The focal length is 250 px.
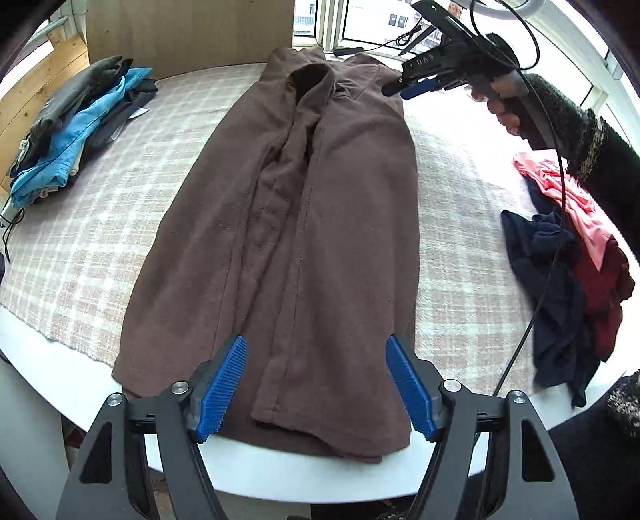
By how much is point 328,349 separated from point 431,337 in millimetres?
83

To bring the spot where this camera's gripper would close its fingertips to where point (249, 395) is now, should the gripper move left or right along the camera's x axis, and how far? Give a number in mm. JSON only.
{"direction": "left", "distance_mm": 44}

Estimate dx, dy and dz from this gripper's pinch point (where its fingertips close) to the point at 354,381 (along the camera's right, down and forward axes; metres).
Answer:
(0.023, 0.035, 0.010)

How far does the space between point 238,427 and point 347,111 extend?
314 millimetres

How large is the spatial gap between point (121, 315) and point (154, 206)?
109 millimetres

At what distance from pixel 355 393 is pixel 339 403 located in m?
0.013

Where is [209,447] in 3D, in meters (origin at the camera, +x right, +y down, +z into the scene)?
(-0.076, 0.125, 0.127)

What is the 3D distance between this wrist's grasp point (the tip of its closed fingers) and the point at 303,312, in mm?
32

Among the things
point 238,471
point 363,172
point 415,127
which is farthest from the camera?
point 415,127

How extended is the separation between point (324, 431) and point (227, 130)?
286 millimetres

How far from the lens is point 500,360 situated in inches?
6.47

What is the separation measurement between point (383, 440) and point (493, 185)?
0.315 metres

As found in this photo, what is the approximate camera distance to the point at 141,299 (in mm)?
151

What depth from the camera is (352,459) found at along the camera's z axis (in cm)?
13.2

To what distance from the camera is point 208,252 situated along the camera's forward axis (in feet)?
0.557

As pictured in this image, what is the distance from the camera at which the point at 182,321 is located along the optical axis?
0.499ft

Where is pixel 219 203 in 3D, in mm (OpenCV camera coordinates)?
(-82, -55, 188)

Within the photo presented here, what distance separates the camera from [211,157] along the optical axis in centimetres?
20.5

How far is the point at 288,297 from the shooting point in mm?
165

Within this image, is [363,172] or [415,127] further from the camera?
[415,127]

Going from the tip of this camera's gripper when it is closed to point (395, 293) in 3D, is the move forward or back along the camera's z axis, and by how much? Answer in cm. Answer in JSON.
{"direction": "forward", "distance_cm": 3.8}

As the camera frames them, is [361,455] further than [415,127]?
No

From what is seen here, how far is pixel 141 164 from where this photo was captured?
0.722 ft

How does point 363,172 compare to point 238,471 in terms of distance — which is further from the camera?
point 363,172

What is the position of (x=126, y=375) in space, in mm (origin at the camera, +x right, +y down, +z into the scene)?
(-142, 78, 129)

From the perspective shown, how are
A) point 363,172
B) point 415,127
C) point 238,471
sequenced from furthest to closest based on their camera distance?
point 415,127, point 363,172, point 238,471

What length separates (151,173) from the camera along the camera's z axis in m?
0.214
